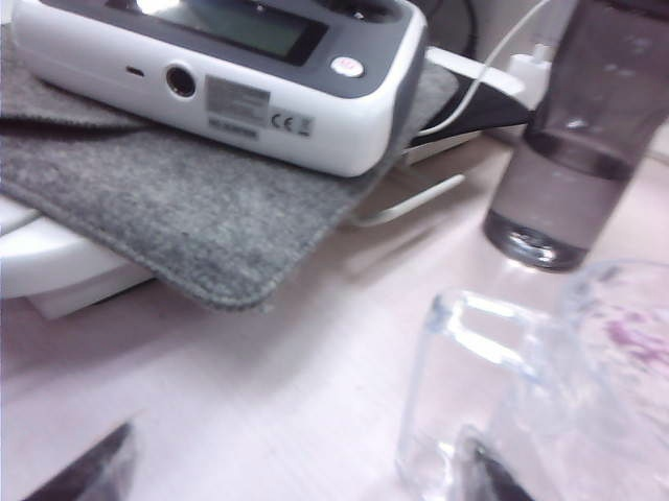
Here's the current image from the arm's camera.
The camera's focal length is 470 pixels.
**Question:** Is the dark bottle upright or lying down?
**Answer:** The dark bottle is standing upright.

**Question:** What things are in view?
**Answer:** A white and grey device with a screen, a grey felt mat, a dark translucent bottle, a clear cup with a handle, and a white cable.

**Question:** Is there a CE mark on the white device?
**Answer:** Yes, on its side.

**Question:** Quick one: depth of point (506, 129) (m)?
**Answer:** 0.462

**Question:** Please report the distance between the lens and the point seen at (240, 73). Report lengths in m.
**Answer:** 0.184

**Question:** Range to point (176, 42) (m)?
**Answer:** 0.188

